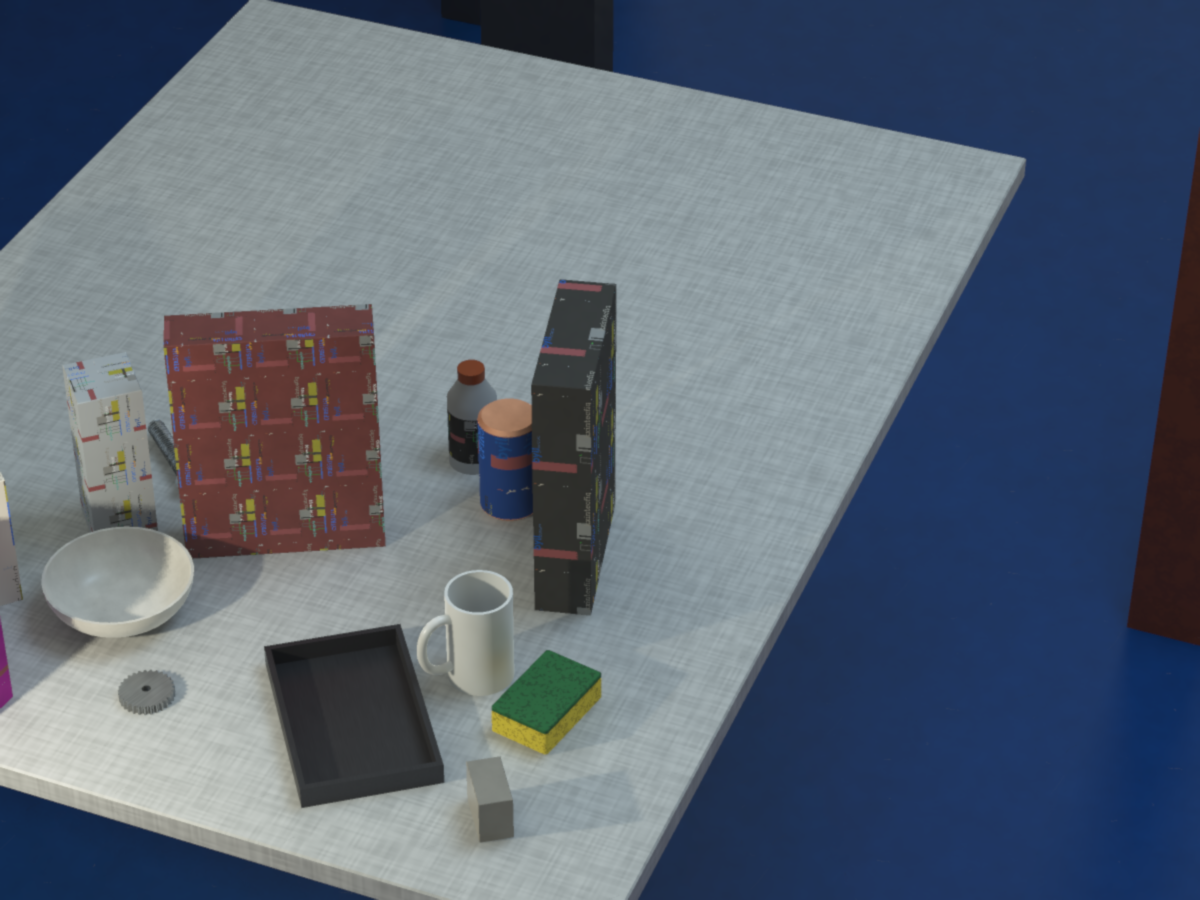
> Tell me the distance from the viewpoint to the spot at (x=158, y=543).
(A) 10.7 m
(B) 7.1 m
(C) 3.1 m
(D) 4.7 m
(C)
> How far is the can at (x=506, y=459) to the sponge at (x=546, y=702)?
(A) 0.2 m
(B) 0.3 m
(B)
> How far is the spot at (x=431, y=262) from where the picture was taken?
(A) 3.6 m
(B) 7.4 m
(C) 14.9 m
(A)
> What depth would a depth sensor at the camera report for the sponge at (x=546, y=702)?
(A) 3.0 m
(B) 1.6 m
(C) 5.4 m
(A)
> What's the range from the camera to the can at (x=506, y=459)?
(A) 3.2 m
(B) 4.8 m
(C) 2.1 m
(A)
